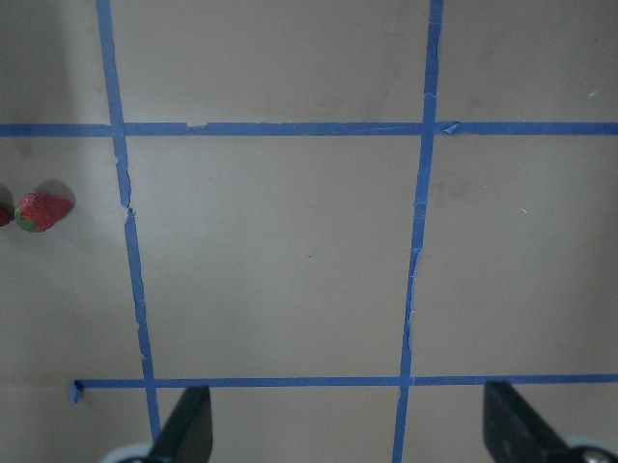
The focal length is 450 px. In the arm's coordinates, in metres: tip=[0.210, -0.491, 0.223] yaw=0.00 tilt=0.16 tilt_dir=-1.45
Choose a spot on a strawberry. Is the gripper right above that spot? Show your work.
Strawberry: pixel (40, 211)
Spot straight below the gripper: (321, 232)
Error right in the picture ≈ -0.217 m
Error up in the picture ≈ 0.031 m
Picture right, in the arm's axes = (cos(yaw), sin(yaw)) = (cos(0.00), sin(0.00)) = (1.000, 0.000)
Picture up, in the arm's axes = (-sin(yaw), cos(yaw)) = (0.000, 1.000)
Move = error right × picture right + error up × picture up = -0.217 × (1.000, 0.000) + 0.031 × (0.000, 1.000) = (-0.217, 0.031) m
New position = tip + move = (0.210, -0.491) + (-0.217, 0.031) = (-0.007, -0.460) m
Length of the move = √((-0.217)² + 0.031²) = 0.219 m
Lined up (within 0.02 m)? 0.219 ≥ 0.02, so no
